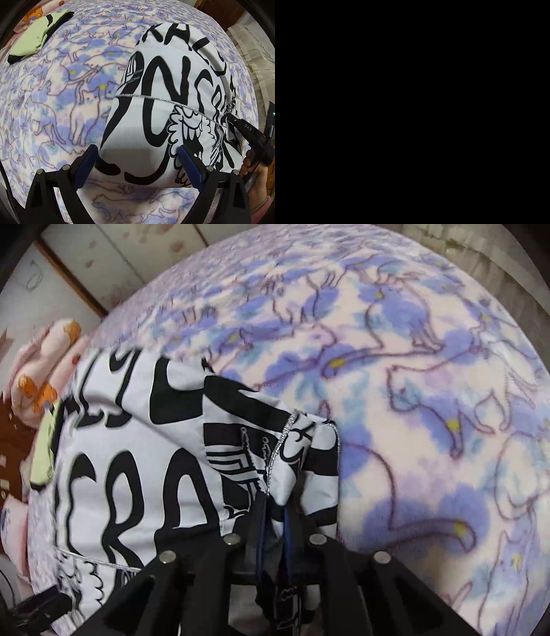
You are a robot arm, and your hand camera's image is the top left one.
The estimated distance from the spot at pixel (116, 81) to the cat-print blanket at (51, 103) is 138 mm.
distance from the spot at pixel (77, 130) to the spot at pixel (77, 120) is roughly 18 mm
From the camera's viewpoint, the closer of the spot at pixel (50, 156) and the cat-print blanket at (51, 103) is the spot at pixel (50, 156).
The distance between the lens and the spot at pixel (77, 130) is 158 mm.
